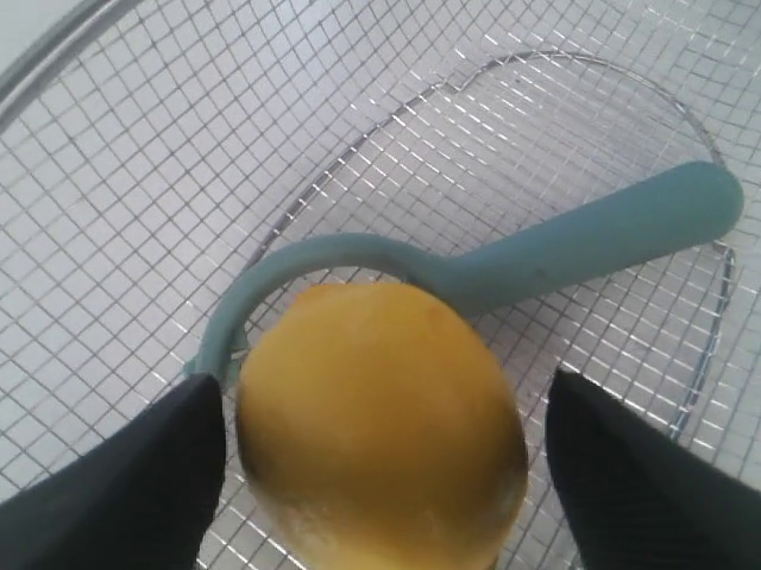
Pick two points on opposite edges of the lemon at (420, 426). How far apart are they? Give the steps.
Real size ≈ 5.0 cm
Opposite edges: (238, 426), (521, 426)
Size in the image = 521 - 238 = 283 px
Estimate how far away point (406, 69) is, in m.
0.202
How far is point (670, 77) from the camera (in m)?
0.207
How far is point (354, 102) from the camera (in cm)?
19.4
